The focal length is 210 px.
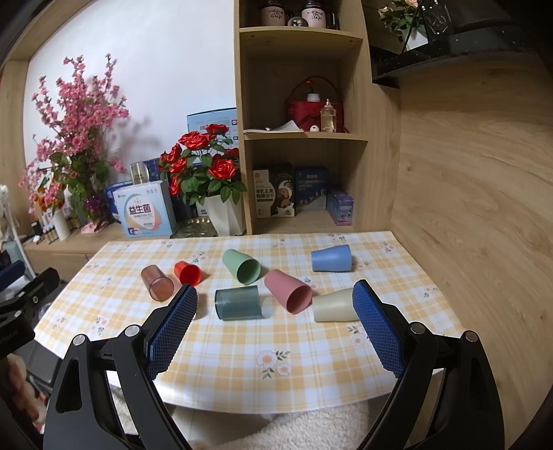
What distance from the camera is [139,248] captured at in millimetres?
714

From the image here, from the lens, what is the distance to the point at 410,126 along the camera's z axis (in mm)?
528

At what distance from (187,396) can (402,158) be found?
870 millimetres

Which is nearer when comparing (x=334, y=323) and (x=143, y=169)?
(x=334, y=323)

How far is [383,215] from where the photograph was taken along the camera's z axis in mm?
732

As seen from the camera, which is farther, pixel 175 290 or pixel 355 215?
pixel 355 215

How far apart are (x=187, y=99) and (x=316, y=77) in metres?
0.617

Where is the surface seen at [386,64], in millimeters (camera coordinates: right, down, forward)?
(327, -475, 408)

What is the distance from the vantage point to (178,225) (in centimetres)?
93.3

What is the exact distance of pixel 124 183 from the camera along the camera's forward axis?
3.151ft

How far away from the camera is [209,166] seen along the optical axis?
0.606m

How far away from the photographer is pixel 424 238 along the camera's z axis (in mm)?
528

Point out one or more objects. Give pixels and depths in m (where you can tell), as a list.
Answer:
- wood-panel wall (477, 208)
- grey-blue cup (237, 304): 0.405 m

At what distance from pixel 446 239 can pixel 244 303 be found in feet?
1.724

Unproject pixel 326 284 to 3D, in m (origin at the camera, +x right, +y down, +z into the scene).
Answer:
(0.136, 0.138, 0.521)

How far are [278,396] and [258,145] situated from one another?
3.101ft

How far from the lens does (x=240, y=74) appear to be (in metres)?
0.510

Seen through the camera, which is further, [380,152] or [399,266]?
[380,152]
